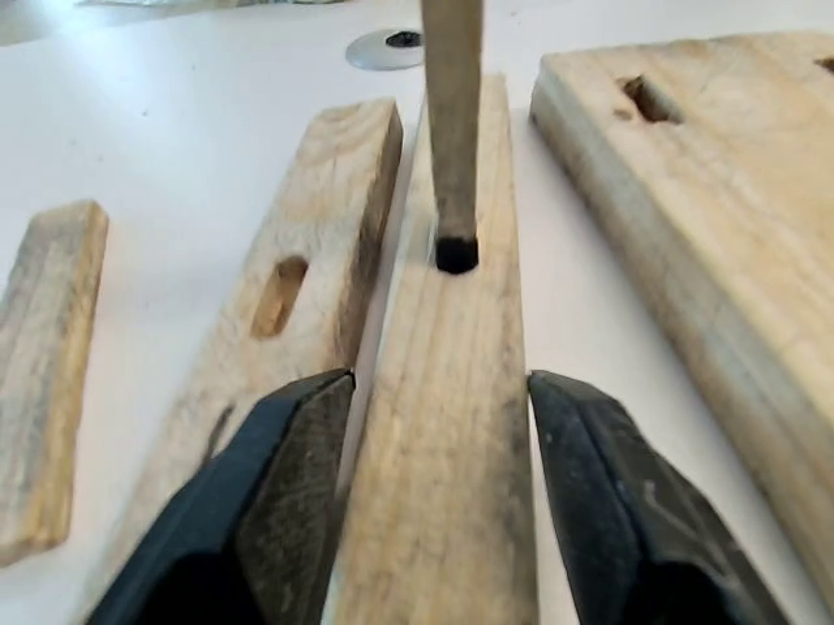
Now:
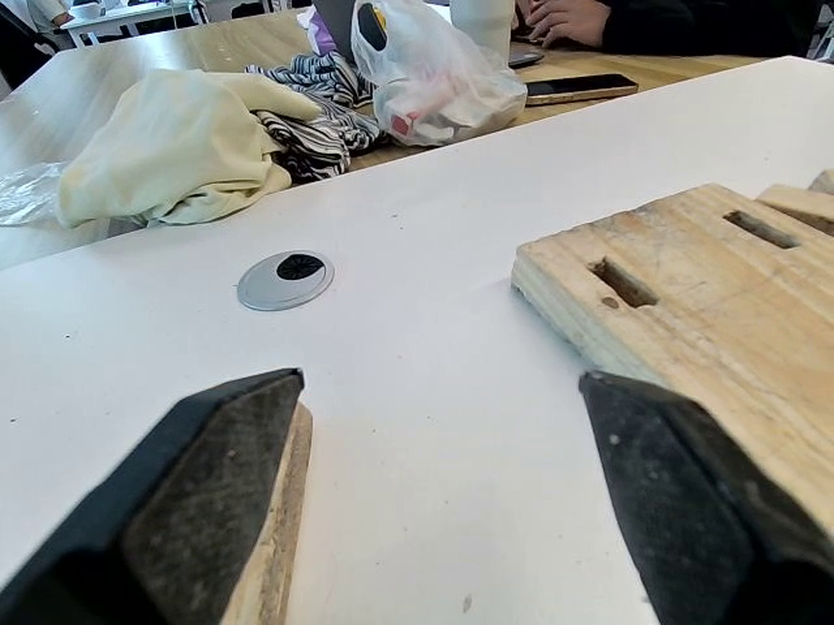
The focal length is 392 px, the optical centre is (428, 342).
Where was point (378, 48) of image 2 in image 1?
out of view
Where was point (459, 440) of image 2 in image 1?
[536, 180]
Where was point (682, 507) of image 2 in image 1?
on the gripper
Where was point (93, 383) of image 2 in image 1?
[215, 101]
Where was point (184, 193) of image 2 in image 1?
out of view
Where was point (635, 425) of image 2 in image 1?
on the gripper
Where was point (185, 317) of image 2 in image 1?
[297, 67]
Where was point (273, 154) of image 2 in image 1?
out of view
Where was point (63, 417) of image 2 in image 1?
[189, 119]
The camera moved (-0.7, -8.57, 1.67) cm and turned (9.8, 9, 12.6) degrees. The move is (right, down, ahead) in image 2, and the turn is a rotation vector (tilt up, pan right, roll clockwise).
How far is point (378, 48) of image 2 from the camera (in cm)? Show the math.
In image 1: out of view, so can't triangulate
Estimated depth: about 42.6 cm
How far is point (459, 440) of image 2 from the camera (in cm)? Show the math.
In image 1: (536, 180)
Lens distortion: small
With the camera's turn undone = (536, 180) rotated by (-9.8, -9, -12.6) degrees = (441, 245)
Shift in y = 245 - 440 = -195 px
Pixels from centre = 245 - 342 = -97 px
Depth = (focal length * move down - pixels from centre * move ahead) / shift = (392 * (-8.57) - (-97) * 1.67) / (-195) = (-3359.44 - (-161.99)) / (-195) = -3197.45 / (-195) = 16.4 cm
